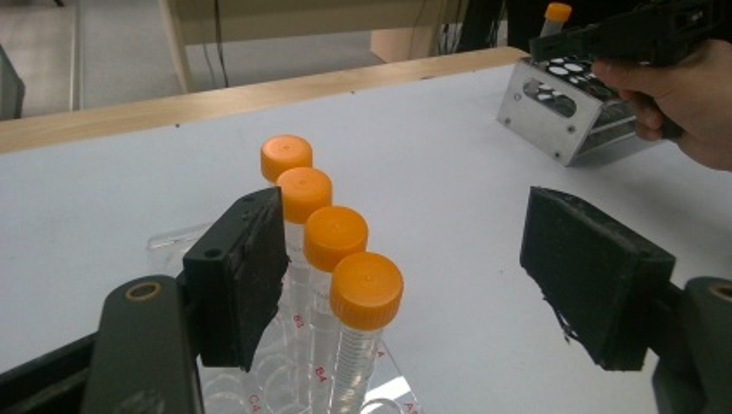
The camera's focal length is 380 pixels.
- depth reading for the orange cap at (x=366, y=285): 106 millimetres
- width across the orange cap at (x=366, y=285): 20 millimetres
